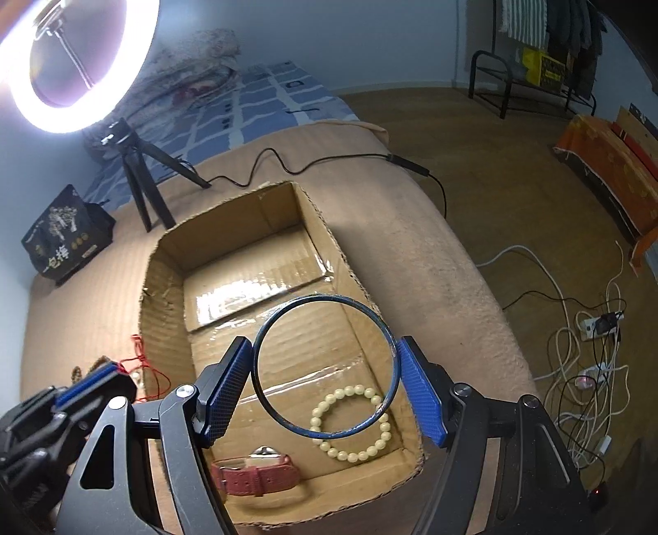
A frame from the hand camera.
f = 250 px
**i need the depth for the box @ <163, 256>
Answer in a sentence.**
Seen from the camera, the box @ <163, 256> lies at a depth of 23.0 centimetres.

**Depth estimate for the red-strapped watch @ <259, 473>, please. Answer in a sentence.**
Relative to the camera, the red-strapped watch @ <259, 473> sits at a depth of 11.1 centimetres.

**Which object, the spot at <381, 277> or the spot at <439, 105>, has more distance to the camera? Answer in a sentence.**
Between the spot at <439, 105> and the spot at <381, 277>, the one that lies farther from the camera is the spot at <439, 105>.

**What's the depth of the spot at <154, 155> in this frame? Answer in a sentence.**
The distance from the camera to the spot at <154, 155> is 26.3 centimetres.

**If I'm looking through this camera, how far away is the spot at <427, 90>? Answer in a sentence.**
Relative to the camera, the spot at <427, 90> sits at a depth of 126.0 centimetres.

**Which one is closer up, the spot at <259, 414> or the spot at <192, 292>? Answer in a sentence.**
Checking the spot at <259, 414> against the spot at <192, 292>, the one with less depth is the spot at <259, 414>.

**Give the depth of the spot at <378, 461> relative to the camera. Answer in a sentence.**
The distance from the camera to the spot at <378, 461> is 14.2 centimetres.

